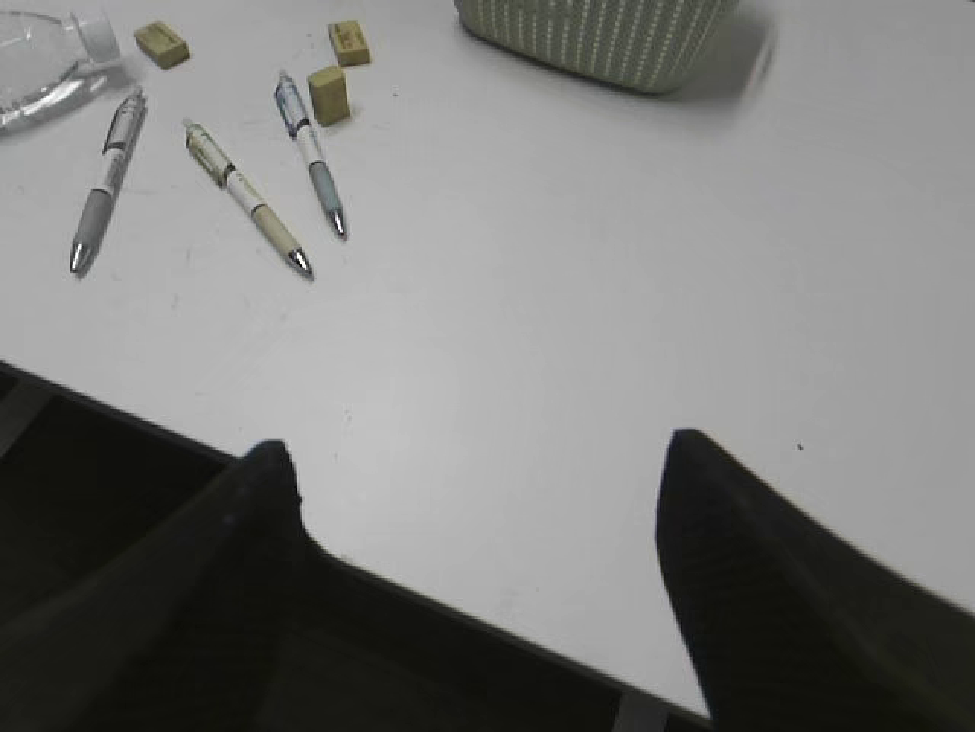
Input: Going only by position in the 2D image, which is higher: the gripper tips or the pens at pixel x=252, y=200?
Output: the pens at pixel x=252, y=200
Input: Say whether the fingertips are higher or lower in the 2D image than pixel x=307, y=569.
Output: higher
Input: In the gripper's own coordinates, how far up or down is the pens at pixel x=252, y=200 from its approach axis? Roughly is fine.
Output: down by 3 centimetres
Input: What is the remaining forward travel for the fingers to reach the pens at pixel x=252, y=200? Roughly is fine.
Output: about 33 centimetres
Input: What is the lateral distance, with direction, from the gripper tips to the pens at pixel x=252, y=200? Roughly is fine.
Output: left by 13 centimetres
